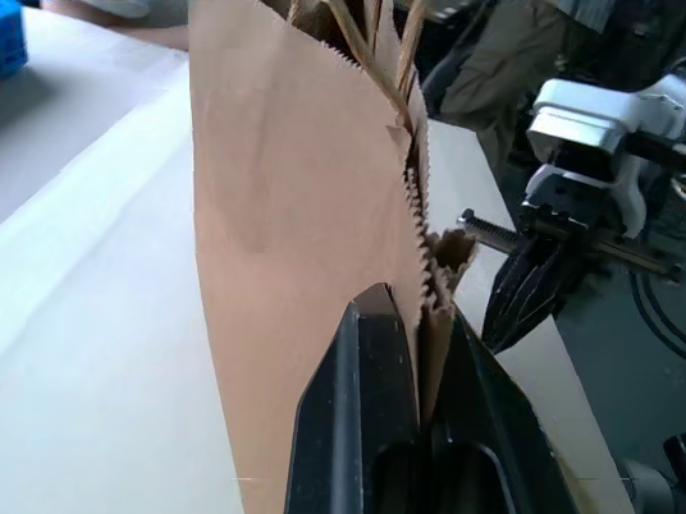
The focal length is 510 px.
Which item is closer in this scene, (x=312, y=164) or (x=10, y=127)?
(x=312, y=164)

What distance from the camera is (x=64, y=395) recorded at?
0.227 m

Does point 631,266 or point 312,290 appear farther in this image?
point 631,266

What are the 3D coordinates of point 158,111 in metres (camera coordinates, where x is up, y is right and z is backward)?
(0.134, -0.170, -0.470)

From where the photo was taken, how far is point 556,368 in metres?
0.301

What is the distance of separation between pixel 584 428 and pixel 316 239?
0.229m

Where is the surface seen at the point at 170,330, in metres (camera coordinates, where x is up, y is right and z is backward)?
(-0.040, -0.092, -0.270)

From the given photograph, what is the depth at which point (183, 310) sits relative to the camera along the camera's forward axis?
0.284 m

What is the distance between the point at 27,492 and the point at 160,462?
0.049 metres

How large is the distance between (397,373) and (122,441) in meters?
0.193

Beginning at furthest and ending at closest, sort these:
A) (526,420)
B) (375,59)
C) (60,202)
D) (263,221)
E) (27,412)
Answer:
1. (60,202)
2. (27,412)
3. (263,221)
4. (375,59)
5. (526,420)

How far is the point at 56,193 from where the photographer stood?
0.338m

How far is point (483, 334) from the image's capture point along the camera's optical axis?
0.826 feet

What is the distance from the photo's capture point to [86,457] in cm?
20.8

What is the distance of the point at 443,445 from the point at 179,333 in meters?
0.233

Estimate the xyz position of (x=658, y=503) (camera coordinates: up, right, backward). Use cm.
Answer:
(-21.8, 27.9, -42.7)

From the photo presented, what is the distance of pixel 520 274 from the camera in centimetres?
24.7

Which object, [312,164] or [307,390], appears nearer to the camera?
[307,390]

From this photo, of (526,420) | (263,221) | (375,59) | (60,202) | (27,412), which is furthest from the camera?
(60,202)

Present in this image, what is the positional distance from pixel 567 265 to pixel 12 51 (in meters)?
0.470

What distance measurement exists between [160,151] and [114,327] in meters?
0.197

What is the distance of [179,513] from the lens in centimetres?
19.8

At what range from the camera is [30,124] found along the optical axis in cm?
39.3
